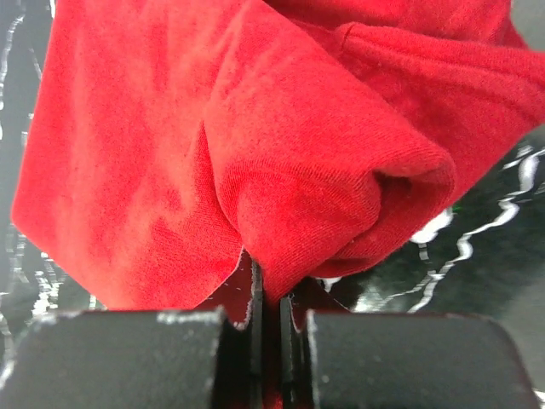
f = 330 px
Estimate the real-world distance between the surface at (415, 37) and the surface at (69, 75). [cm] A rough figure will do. approx 19 centimetres
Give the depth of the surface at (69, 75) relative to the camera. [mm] That's 193 millimetres.
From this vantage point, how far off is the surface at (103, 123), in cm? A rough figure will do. Its depth is about 18 centimetres.
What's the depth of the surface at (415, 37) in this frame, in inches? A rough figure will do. The depth is 5 inches.
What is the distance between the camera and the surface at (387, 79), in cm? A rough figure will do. That's 13 centimetres.
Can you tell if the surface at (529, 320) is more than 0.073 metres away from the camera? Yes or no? Yes.
